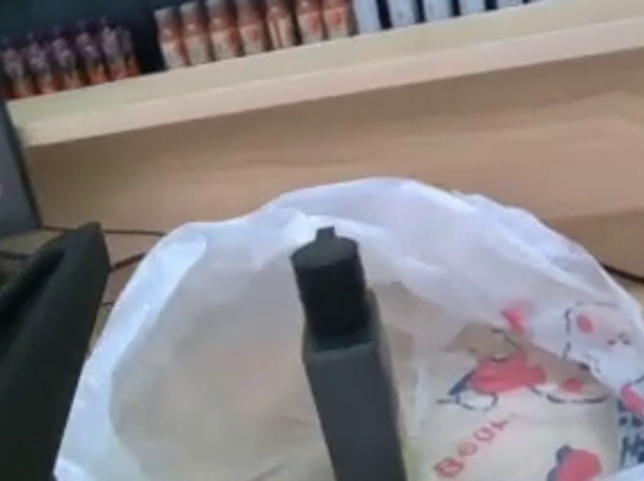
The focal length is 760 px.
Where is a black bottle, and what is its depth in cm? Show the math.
Location: (344, 353)
Edges: (311, 386), (391, 368)
Apparent span = sqrt((391 - 311)**2 + (386 - 368)**2) = 82 px
Actual span ~ 3.7 cm
Distance = focal length * actual span / apparent span = 760 * 3.7 / 82 = 34.3 cm
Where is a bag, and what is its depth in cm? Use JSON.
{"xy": [548, 420], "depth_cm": 41.5}
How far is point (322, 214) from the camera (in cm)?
44.1
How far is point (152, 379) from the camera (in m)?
0.348
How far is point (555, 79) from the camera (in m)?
0.595
